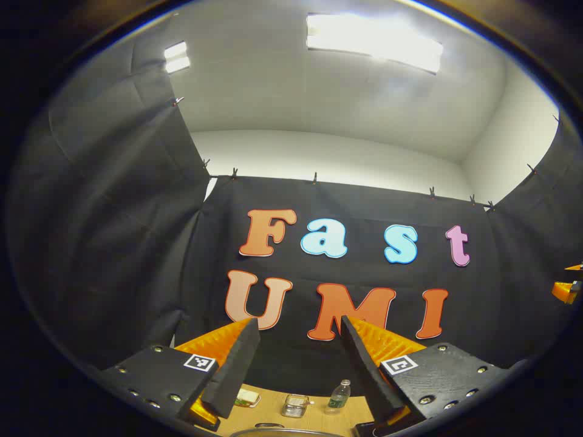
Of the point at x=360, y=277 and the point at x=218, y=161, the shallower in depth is the point at x=360, y=277.
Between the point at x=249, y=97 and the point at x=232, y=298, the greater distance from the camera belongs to the point at x=249, y=97.
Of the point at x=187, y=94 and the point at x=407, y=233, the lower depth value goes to the point at x=407, y=233.
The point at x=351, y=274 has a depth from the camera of 0.61 m.
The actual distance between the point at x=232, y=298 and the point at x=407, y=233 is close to 0.70 m.
